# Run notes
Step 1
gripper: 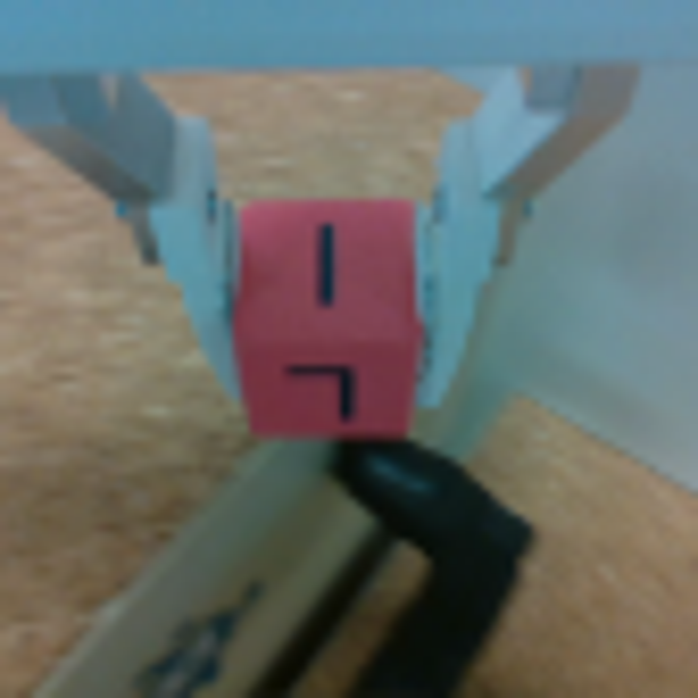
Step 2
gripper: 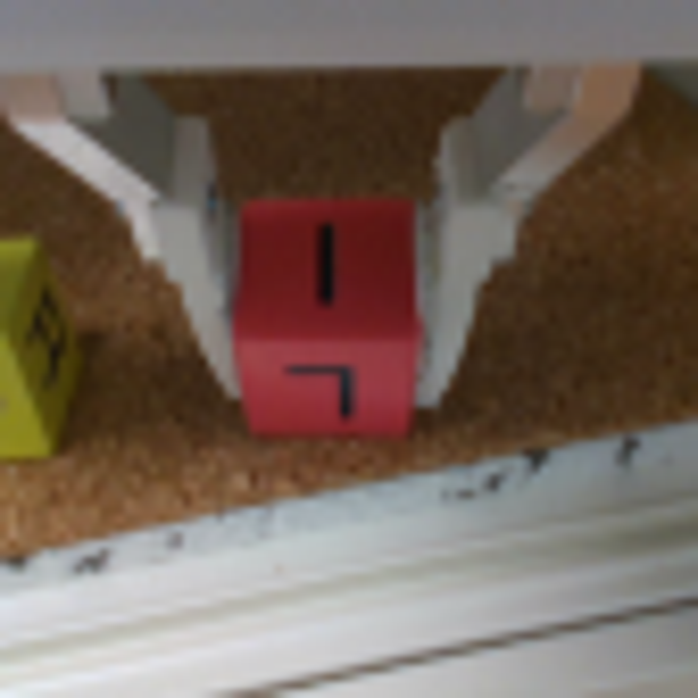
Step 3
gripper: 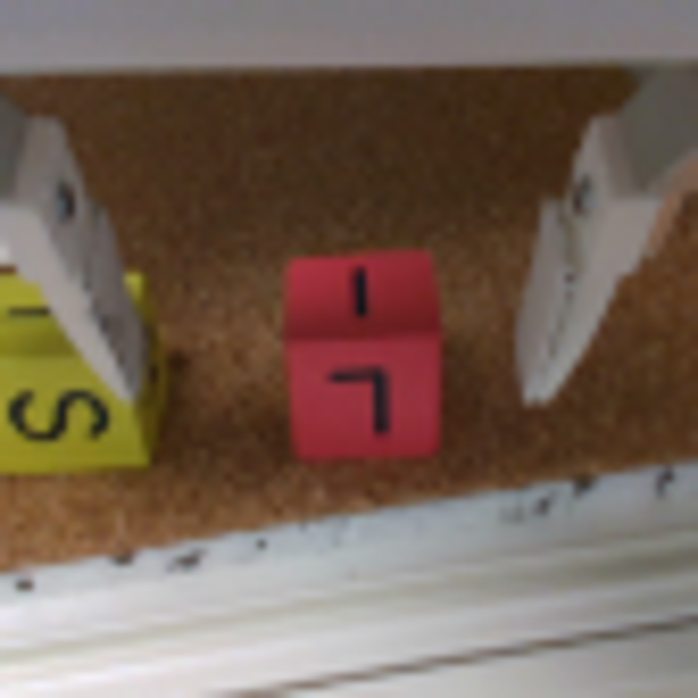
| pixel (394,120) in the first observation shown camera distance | 343 mm |
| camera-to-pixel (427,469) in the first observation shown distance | 281 mm |
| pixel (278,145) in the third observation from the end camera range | 329 mm |
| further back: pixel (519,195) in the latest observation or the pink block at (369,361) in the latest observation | pixel (519,195) in the latest observation |
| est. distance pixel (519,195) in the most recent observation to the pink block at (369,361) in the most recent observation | 129 mm |
